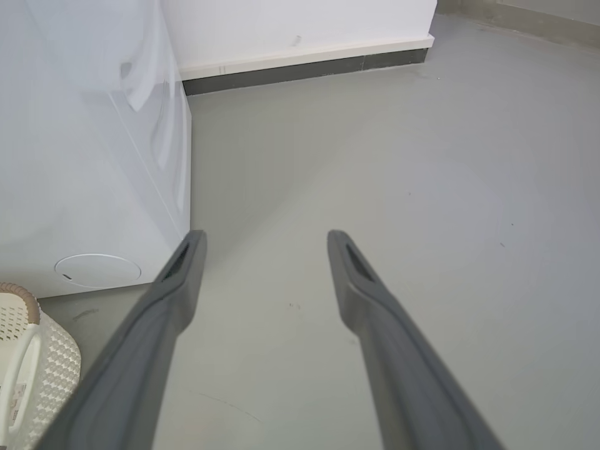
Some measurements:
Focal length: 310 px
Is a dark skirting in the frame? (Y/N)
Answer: Y
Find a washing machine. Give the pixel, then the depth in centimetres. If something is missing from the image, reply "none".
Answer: (x=51, y=156), 24.9 centimetres
